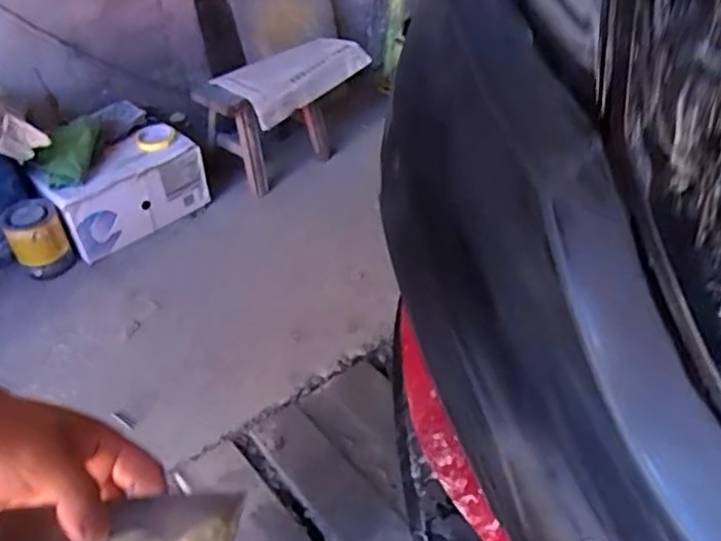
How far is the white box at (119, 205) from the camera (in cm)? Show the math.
Endpoints: (61, 216), (199, 146)
True size ≈ 35.6 cm
Size in the image = √((199 − 61)² + (216 − 146)²) = 155 px
Focal length ≈ 630 px
Distance from the camera = focal length × true size / size in the image = 630 × 35.6 / 155 = 144.7 cm
